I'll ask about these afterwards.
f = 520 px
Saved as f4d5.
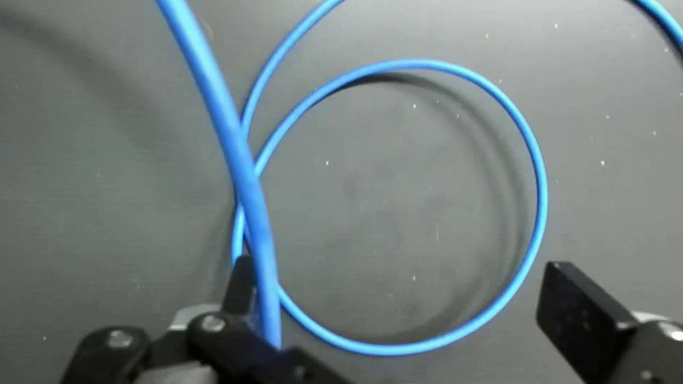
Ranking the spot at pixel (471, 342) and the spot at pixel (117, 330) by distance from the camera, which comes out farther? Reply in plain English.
The spot at pixel (471, 342) is the more distant one.

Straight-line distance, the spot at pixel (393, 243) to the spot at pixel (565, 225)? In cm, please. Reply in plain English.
They're about 12.0 cm apart.

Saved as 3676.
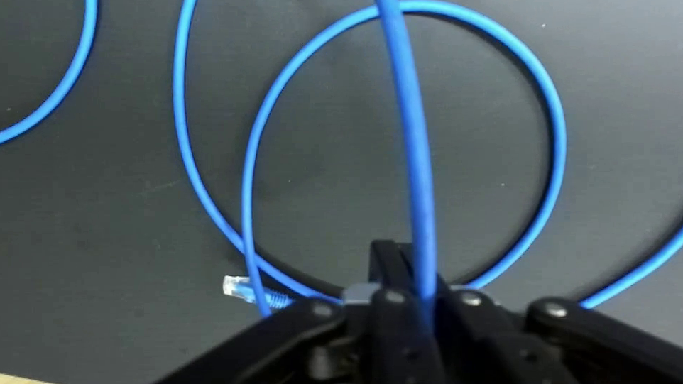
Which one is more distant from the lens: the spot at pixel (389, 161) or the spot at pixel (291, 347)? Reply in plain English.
The spot at pixel (389, 161).

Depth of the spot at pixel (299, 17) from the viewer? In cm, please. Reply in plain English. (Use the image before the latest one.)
30.8 cm.

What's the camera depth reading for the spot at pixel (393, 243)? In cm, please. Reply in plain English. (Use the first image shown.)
Approximately 32.0 cm.

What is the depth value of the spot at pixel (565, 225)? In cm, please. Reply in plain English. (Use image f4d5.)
The spot at pixel (565, 225) sits about 35.3 cm away.

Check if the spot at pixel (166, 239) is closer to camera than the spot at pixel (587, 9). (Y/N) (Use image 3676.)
N

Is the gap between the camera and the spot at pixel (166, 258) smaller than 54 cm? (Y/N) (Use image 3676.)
Y

